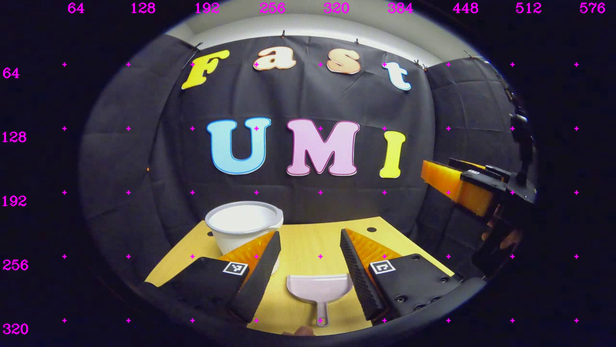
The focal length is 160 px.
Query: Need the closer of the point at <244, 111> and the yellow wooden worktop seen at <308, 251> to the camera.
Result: Pretty sure it's the point at <244, 111>.
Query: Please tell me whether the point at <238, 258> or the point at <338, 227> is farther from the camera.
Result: Looks like the point at <338, 227>.
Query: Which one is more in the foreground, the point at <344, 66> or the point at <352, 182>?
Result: It looks like the point at <344, 66> is nearer.
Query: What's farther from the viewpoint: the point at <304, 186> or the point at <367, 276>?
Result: The more distant is the point at <304, 186>.
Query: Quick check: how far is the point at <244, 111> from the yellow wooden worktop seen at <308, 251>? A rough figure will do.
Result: Looks like 28 inches.
